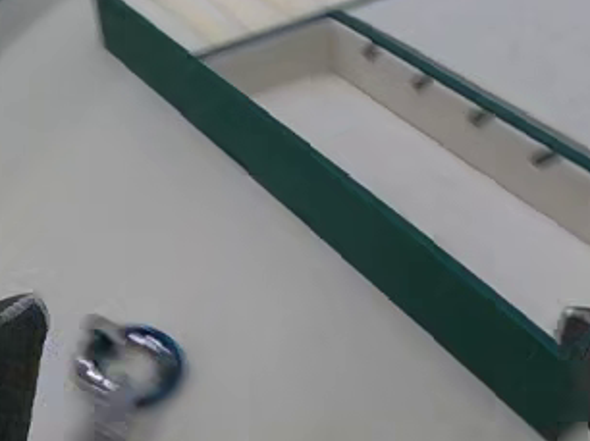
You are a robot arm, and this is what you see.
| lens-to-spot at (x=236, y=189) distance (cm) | 21.6 |
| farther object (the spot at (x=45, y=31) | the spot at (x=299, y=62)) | spot at (x=45, y=31) |
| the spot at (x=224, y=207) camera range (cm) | 21.1 |
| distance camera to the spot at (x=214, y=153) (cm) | 23.0 |
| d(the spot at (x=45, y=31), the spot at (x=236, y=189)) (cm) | 12.3 |
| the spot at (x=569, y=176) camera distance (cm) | 19.7 |
